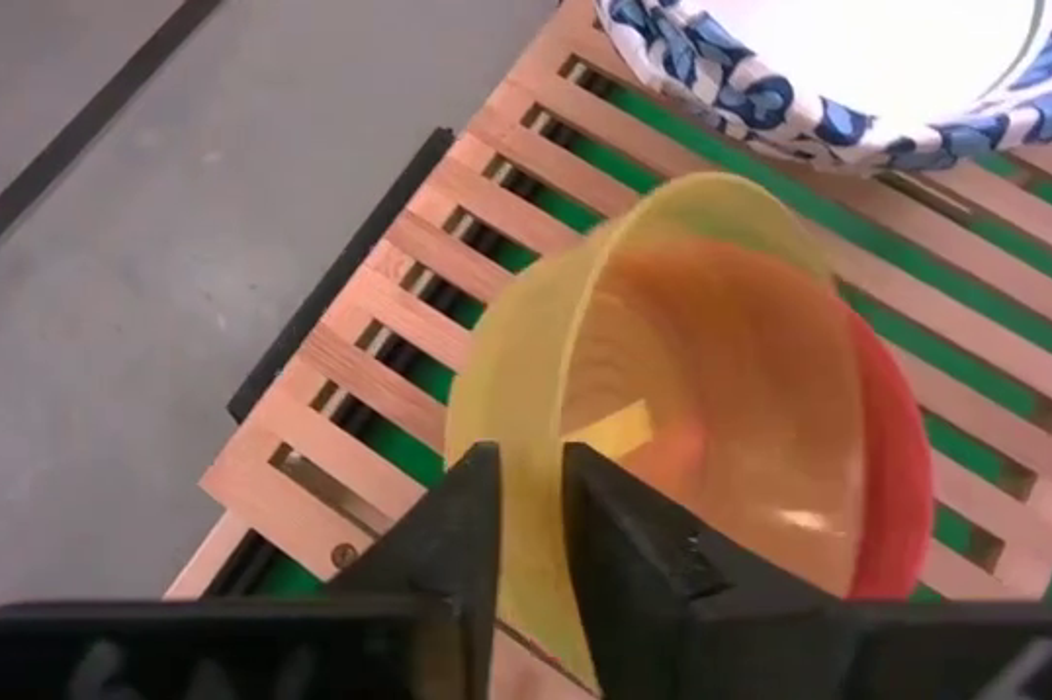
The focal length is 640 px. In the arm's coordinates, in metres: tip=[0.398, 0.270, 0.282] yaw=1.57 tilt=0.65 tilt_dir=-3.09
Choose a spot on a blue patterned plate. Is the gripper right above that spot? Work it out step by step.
Blue patterned plate: pixel (951, 79)
Going straight down, the gripper lands at: (530, 471)
Gap right in the picture: about 0.154 m
Gap up in the picture: about 0.144 m
Picture right, in the arm's axes = (cos(yaw), sin(yaw)) = (cos(1.57), sin(1.57)) = (0.001, 1.000)
Picture up, in the arm's axes = (-sin(yaw), cos(yaw)) = (-1.000, 0.001)
Move = gap right * picture right + gap up * picture up = 0.154 * (0.001, 1.000) + 0.144 * (-1.000, 0.001) = (-0.144, 0.154) m
New position = tip + move = (0.398, 0.270) + (-0.144, 0.154) = (0.254, 0.424) m
Length of the move = sqrt((-0.144)^2 + 0.154^2) = 0.211 m
Lined up (within 0.02 m)? 0.211 >= 0.02, so no
